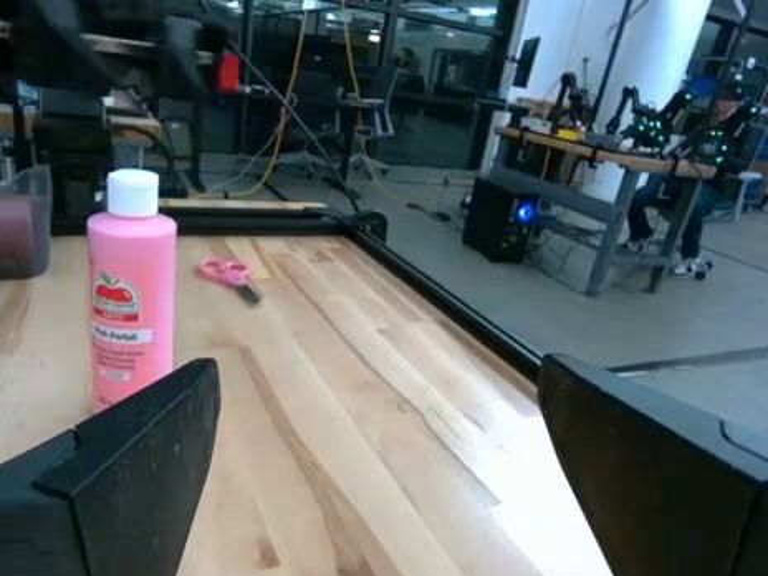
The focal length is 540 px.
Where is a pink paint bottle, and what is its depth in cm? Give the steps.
Pixel: (133, 232)
Endpoints: (91, 289), (174, 289)
Apparent size = 174 - 91 = 83 px
Actual size ≈ 4.5 cm
Distance = focal length × actual size / apparent size = 540 × 4.5 / 83 = 29.3 cm
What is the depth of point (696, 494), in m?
0.066
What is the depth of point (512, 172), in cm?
347.5
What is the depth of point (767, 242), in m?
4.668
